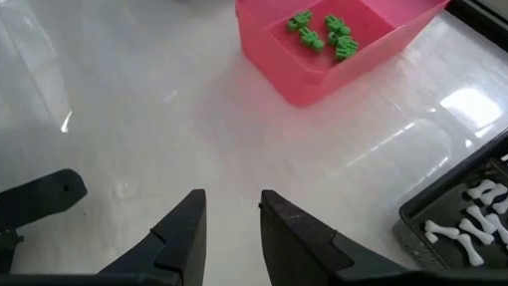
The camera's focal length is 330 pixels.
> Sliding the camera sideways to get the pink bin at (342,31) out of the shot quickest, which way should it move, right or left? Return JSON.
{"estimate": "left"}
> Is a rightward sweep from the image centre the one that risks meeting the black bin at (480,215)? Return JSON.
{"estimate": "yes"}
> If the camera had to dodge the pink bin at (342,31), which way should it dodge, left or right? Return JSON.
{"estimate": "left"}
